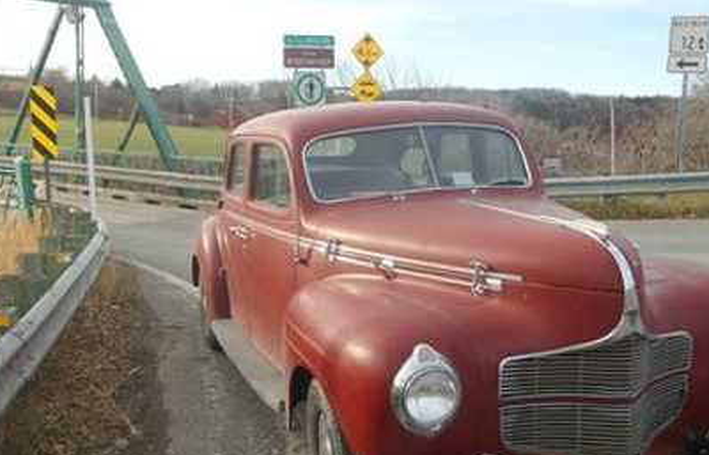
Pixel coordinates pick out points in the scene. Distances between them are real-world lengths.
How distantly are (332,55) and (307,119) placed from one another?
10565 mm

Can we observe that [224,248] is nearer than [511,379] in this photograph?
No

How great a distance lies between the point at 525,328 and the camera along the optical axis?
128 inches

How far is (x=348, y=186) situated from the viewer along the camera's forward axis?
15.7 feet

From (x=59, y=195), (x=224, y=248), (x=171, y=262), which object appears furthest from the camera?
(x=59, y=195)

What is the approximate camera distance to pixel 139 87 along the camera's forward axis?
26249mm

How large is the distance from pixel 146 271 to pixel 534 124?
2558 cm

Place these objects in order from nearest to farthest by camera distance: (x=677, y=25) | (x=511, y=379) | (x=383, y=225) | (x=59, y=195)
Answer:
(x=511, y=379) → (x=383, y=225) → (x=677, y=25) → (x=59, y=195)

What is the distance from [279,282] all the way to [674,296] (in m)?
2.15

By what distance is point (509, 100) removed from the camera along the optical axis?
1310 inches

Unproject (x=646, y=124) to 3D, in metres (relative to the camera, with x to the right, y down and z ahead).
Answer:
(11.02, -3.89, 34.84)

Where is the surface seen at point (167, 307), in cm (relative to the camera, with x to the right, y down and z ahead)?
(-182, 78, 877)

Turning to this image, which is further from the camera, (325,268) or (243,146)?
(243,146)

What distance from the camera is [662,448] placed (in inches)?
134

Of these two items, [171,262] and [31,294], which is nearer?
[31,294]

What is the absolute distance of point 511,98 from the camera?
111ft

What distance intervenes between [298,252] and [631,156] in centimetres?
2657

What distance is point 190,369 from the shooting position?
21.1 feet

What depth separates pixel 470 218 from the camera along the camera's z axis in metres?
4.06

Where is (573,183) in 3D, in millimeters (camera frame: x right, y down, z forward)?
(3663, -741, 15362)

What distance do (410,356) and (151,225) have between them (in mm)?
15925

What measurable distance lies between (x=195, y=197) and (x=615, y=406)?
18.9m

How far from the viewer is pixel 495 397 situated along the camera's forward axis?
3.14 metres
